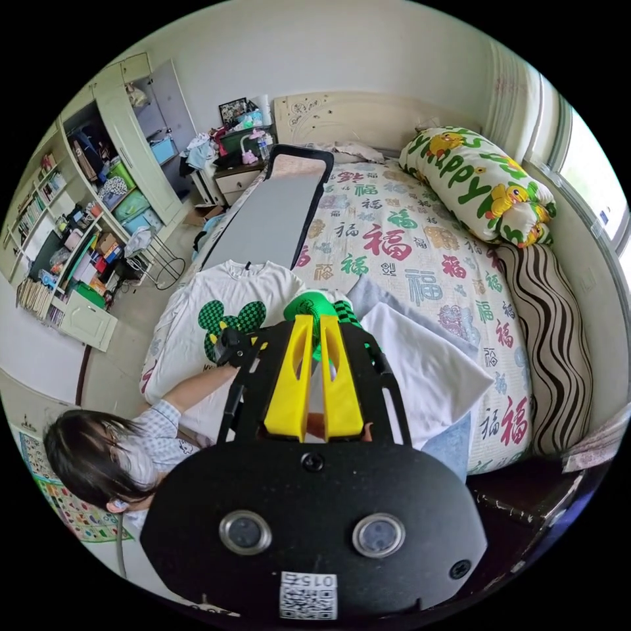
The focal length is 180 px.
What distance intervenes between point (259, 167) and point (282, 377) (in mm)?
1909

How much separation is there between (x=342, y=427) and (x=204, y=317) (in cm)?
73.9

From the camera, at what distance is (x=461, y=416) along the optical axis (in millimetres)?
235

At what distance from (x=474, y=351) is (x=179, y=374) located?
34.18 inches

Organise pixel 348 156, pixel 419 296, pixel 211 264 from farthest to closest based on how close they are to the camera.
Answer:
pixel 348 156, pixel 211 264, pixel 419 296

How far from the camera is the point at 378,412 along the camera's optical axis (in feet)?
0.204

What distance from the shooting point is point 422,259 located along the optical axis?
0.695 m

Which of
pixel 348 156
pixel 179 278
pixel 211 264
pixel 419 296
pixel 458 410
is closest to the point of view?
pixel 458 410

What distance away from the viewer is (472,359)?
273 mm

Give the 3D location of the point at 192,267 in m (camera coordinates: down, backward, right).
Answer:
(-0.266, -0.816, -0.645)

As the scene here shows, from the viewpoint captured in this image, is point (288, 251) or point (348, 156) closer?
point (288, 251)

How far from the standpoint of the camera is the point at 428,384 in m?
0.272

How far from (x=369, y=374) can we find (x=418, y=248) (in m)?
0.847

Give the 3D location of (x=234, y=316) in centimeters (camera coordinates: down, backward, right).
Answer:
(-1.0, -63.5, -29.9)

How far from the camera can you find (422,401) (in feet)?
0.855

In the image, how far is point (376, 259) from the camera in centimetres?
70.5

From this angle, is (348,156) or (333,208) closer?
(333,208)

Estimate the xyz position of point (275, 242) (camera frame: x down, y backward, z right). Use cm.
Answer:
(-35.2, -80.2, -19.4)

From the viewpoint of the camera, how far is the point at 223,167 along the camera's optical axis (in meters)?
1.365

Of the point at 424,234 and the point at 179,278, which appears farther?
the point at 179,278

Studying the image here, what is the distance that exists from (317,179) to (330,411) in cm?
143.5

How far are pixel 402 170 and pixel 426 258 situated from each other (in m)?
1.012

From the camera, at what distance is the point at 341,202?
92.2cm
